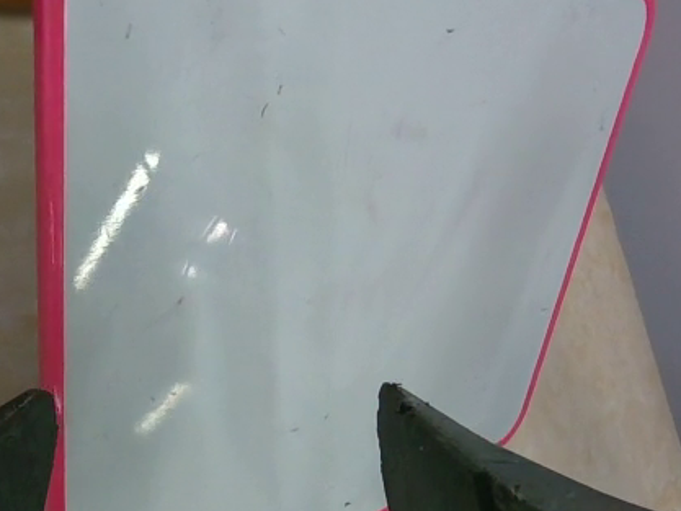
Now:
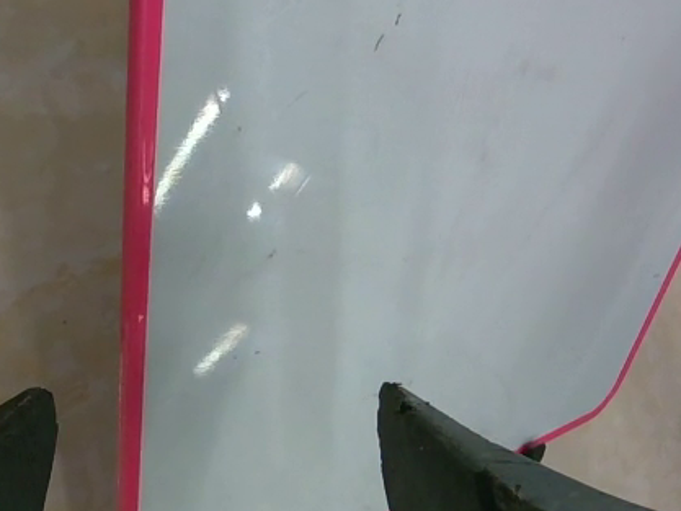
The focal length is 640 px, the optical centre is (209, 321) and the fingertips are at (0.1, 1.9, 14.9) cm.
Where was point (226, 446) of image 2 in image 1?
[157, 485]
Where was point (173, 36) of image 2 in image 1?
[78, 107]
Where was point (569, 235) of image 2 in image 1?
[458, 276]
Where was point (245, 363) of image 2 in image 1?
[173, 403]
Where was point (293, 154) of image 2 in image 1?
[198, 210]
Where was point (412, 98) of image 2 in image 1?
[300, 158]
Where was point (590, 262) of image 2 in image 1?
[481, 298]
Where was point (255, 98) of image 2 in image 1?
[158, 159]
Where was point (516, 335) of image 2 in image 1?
[423, 366]
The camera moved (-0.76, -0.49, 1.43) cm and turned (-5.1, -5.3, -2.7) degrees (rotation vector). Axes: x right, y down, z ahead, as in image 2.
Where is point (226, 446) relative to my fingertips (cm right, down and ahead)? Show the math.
In image 1: (157, 485)
Lens distortion: small
Corrected for the turn = (157, 485) rotated by (5.1, 5.3, 2.7) degrees = (211, 424)
Disparity in y = 424 - 446 = -22 px
Pixels from centre = 424 - 321 = 103 px
Depth = (focal length * move down - pixels from centre * move ahead) / disparity = (640 * (-0.49) - 103 * 1.43) / (-22) = (-313.6 - 147.29) / (-22) = -460.89 / (-22) = 20.9 cm
Right of the camera = (x - centre x) * depth / focal length = (226 - 209) * 20.9 / 640 = 0.6 cm
Down from the camera = (y - centre y) * depth / focal length = (446 - 321) * 20.9 / 640 = 4.1 cm
Offset = (right, down, depth) - fingertips = (0.6, 4.1, 20.9) - (0.1, 1.9, 14.9) = (0.5, 2.2, 6.0) cm
Is that point where the fingertips would close? no
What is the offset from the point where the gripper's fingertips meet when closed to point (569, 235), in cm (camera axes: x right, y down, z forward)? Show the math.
In image 1: (458, 276)
Lens distortion: small
Corrected for the turn = (458, 276) rotated by (5.1, 5.3, 2.7) degrees = (535, 229)
Disparity in x = 535 - 569 = -34 px
Pixels from centre = 535 - 209 = 326 px
Depth = (focal length * move right - pixels from centre * move ahead) / disparity = (640 * (-0.76) - 326 * 1.43) / (-34) = (-486.4 - 466.18) / (-34) = -952.58 / (-34) = 28.0 cm
Right of the camera ≈ 15.9 cm
Down from the camera ≈ -3.8 cm
Offset = (right, down, depth) - fingertips = (15.9, -3.8, 28.0) - (0.1, 1.9, 14.9) = (15.8, -5.7, 13.1) cm
Is that point where the fingertips would close? no
